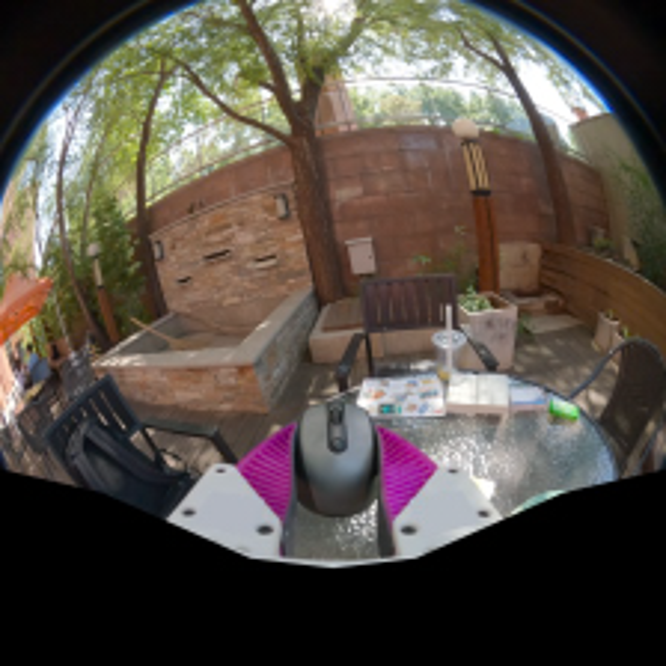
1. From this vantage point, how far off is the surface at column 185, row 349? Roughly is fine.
It's 317 centimetres away.
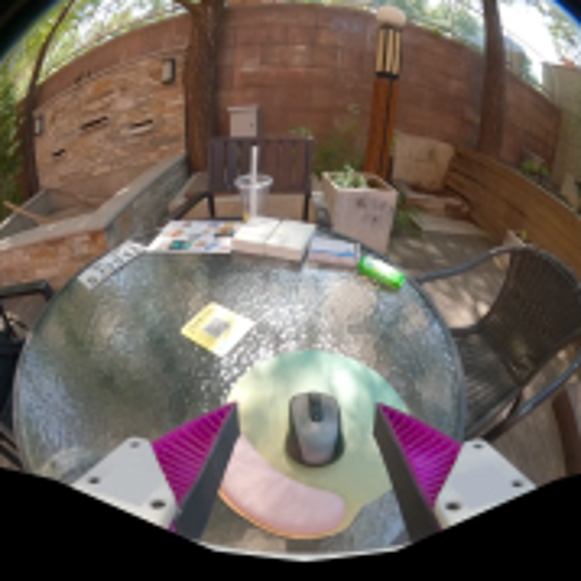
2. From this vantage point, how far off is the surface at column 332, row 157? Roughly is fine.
It's 322 centimetres away.
